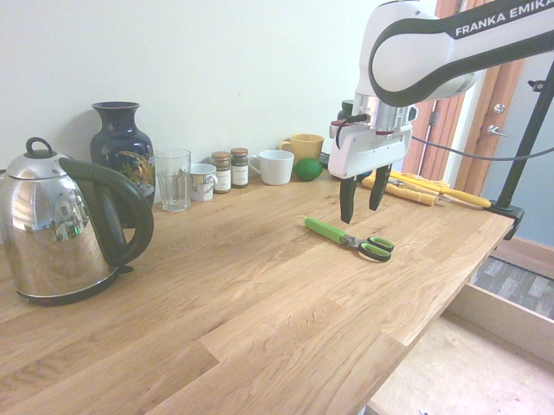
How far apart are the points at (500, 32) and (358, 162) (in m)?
0.257
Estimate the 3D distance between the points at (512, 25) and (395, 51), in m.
0.113
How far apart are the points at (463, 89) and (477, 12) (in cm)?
14.0
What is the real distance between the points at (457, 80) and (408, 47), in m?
0.095
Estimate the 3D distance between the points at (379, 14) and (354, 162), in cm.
21.9
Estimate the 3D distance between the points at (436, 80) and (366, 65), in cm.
16.2
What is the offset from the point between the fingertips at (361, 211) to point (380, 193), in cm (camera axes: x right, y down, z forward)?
3.8, -3.6, 0.3
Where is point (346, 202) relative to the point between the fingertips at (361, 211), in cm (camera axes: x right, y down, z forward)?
-3.9, -1.6, -4.7
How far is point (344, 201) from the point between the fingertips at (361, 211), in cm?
6.4
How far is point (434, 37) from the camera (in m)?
0.367
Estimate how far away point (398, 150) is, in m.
0.627
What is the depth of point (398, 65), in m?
0.392
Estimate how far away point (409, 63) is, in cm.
38.5
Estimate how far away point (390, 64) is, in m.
0.397
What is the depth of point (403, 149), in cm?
63.7
